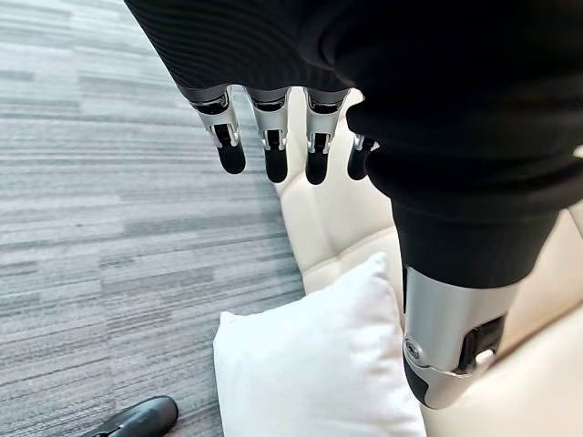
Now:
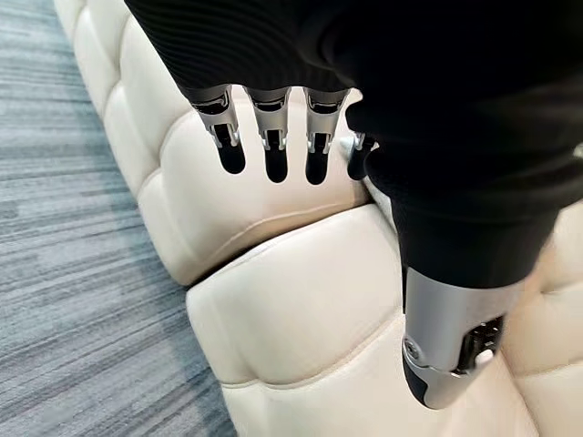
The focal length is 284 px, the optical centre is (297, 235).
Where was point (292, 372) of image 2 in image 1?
out of view
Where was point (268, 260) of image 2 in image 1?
[474, 406]
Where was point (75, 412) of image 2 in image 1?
out of view
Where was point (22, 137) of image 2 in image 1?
[220, 209]
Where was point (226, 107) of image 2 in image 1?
on the gripper
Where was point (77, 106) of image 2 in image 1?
[258, 177]
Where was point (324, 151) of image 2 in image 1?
on the gripper
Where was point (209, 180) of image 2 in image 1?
hidden
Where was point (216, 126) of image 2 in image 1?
on the gripper
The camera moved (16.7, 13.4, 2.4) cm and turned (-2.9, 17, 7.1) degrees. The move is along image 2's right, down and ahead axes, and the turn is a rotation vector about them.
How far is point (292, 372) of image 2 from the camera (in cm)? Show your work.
Same point in image 1: out of view, so can't triangulate
Depth: about 37.2 cm
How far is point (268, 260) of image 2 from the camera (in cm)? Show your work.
Same point in image 1: (474, 406)
Lens distortion: small
With the camera's turn undone = (474, 406) rotated by (2.9, -17, -7.1) degrees = (385, 352)
Disparity in x = 385 - 268 = 117 px
Pixels from centre = 385 - 297 = 88 px
Depth = (focal length * move right - pixels from centre * move ahead) / disparity = (284 * 16.7 - 88 * 2.4) / 117 = (4742.8 - 211.2) / 117 = 4531.6 / 117 = 38.7 cm
